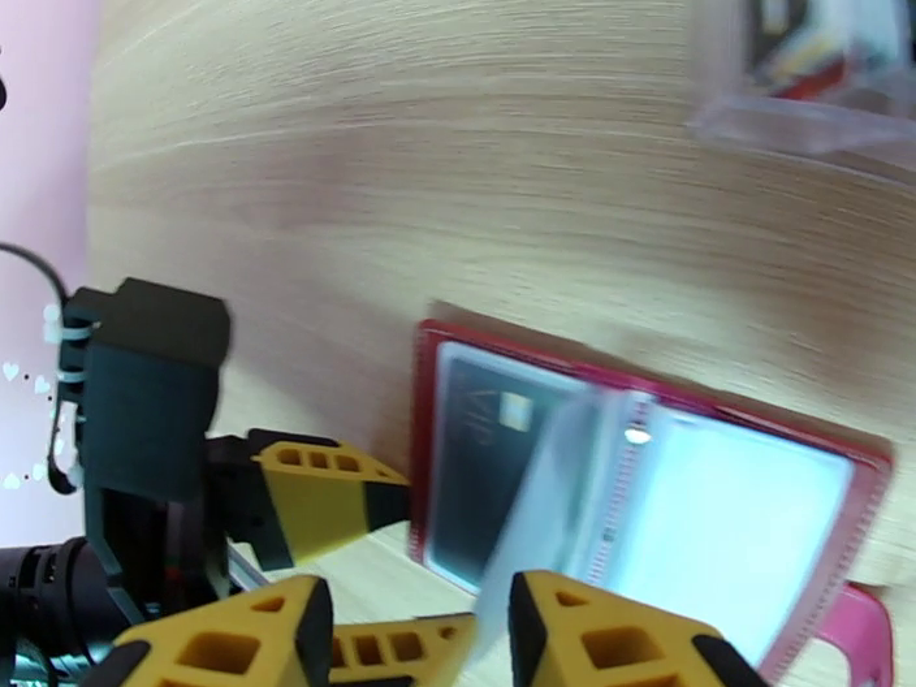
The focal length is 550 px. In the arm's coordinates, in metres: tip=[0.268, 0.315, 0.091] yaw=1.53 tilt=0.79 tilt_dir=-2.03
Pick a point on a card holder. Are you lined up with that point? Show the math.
Card holder: at (661, 415)
Spot straight below the gripper: (603, 462)
Gap right in the image ≈ 0.015 m
Gap up in the image ≈ 0.017 m
Image right, in the arm's axes = (cos(yaw), sin(yaw)) = (cos(1.53), sin(1.53)) = (0.041, 0.999)
Image up, in the arm's axes = (-sin(yaw), cos(yaw)) = (-0.999, 0.041)
Move = gap right × image right + gap up × image up = 0.015 × (0.041, 0.999) + 0.017 × (-0.999, 0.041) = (-0.016, 0.016) m
Goal = tip + move = (0.268, 0.315) + (-0.016, 0.016) = (0.252, 0.331) m
Distance to move = √((-0.016)² + 0.016²) = 0.023 m
Lined up (within 0.02 m)? 0.023 ≥ 0.02, so no
